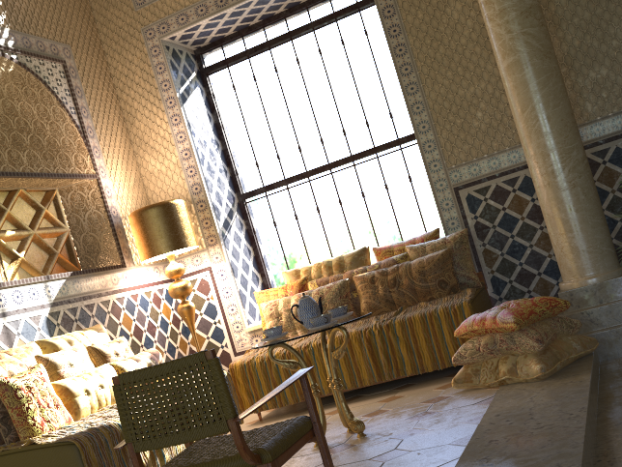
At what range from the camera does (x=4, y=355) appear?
7628 mm

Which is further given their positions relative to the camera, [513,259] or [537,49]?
[513,259]

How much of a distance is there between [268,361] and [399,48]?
3.96 m

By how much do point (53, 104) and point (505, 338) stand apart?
5860mm

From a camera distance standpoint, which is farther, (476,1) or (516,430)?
(476,1)

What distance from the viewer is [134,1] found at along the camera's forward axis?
11375 mm

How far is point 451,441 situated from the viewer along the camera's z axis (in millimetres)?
6102

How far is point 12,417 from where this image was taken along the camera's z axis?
6.88m

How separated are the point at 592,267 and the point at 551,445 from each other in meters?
3.90

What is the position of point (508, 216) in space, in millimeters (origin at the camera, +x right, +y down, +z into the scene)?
(2252, -191, 9966)

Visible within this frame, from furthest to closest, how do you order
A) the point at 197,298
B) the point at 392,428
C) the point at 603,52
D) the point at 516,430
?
1. the point at 197,298
2. the point at 603,52
3. the point at 392,428
4. the point at 516,430

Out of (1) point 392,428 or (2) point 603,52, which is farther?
(2) point 603,52

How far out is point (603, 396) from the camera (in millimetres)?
6978

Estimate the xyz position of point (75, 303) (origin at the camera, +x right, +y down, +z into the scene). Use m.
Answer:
(-2.59, 0.76, 9.25)

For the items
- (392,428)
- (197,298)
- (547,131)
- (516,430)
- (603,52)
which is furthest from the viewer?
(197,298)

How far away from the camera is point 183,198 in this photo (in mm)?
11272

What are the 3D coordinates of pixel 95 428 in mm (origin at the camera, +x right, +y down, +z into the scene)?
(-1769, 1599, 6847)

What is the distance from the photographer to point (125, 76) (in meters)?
11.5

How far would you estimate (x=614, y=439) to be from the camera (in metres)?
5.68

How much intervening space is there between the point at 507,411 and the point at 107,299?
201 inches

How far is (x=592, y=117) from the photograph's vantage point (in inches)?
379

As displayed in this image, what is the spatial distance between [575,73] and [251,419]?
5.35 metres

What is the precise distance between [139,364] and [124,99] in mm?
4300
